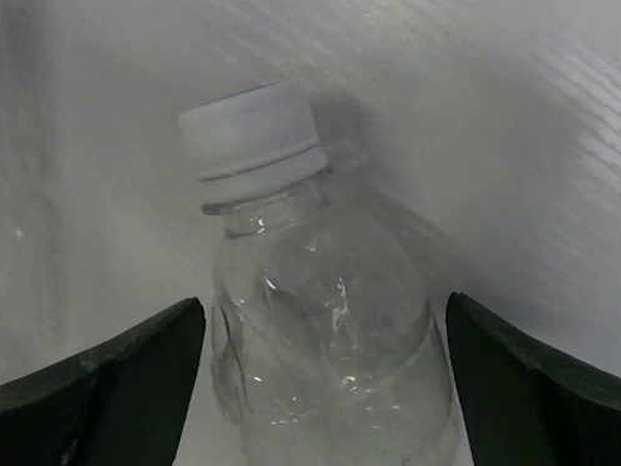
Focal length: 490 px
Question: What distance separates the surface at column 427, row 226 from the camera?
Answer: 146 mm

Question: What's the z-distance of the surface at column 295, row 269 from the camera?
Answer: 119 mm

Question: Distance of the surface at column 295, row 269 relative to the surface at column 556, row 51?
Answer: 86 mm

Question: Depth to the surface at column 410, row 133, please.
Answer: 139 mm

